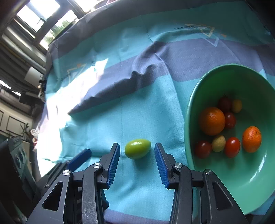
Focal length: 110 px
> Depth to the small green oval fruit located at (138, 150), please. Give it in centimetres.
16.1 cm
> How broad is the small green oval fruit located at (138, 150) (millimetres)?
43 mm
